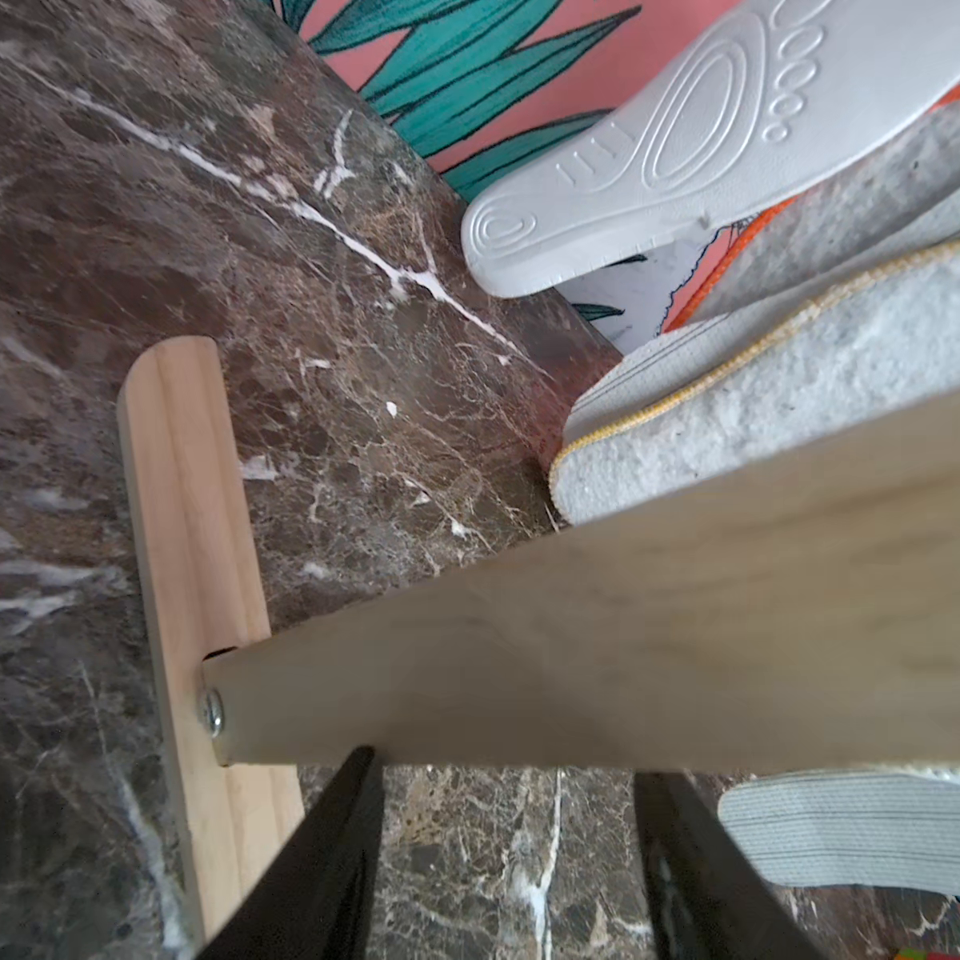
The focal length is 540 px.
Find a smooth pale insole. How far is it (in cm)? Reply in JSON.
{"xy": [802, 82], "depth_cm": 20.1}
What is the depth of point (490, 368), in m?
0.311
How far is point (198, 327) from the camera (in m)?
0.199
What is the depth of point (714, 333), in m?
0.231
